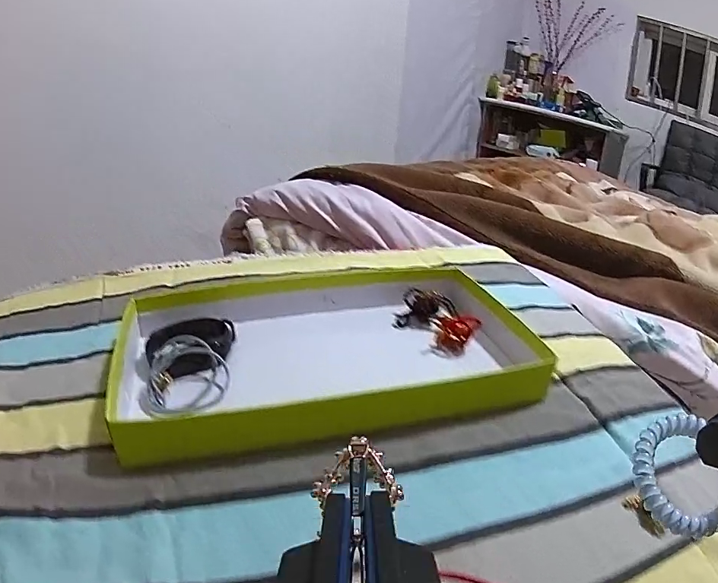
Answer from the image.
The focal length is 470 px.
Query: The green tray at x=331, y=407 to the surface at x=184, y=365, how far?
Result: About 11.4 centimeters
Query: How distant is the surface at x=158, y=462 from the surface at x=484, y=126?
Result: About 252.6 centimeters
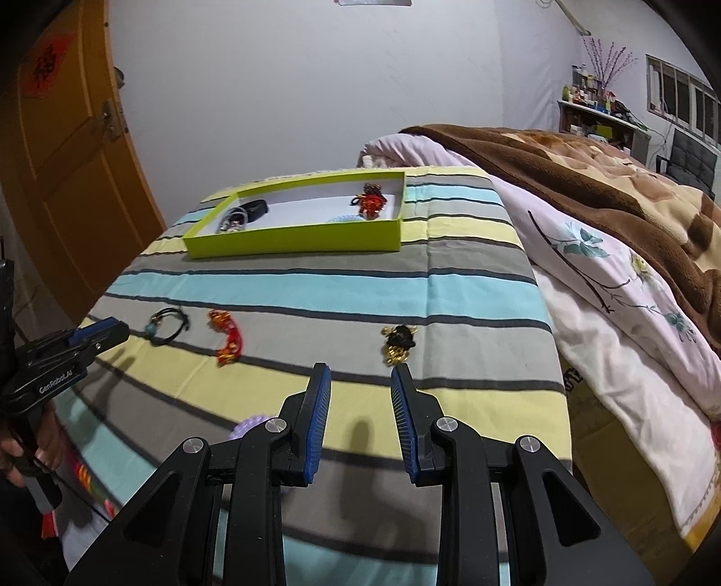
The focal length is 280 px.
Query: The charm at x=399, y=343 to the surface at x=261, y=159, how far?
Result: About 133.7 centimeters
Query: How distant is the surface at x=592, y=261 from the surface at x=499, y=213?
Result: About 16.4 centimeters
